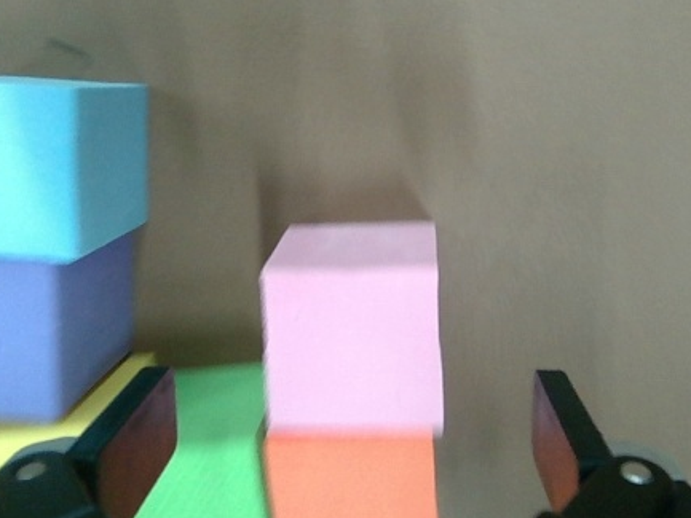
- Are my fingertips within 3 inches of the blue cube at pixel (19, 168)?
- No.
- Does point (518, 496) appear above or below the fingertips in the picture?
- Below.
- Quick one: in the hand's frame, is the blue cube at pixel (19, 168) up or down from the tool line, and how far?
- 2.4 inches up.
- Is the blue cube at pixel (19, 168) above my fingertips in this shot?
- Yes.
